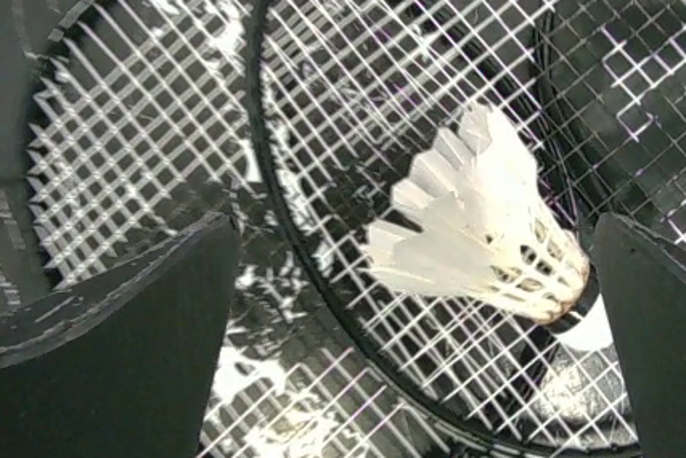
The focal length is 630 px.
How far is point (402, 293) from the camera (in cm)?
22.8
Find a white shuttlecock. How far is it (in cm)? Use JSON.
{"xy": [492, 243], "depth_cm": 19.1}
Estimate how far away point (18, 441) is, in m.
0.065
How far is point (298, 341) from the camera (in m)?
0.243
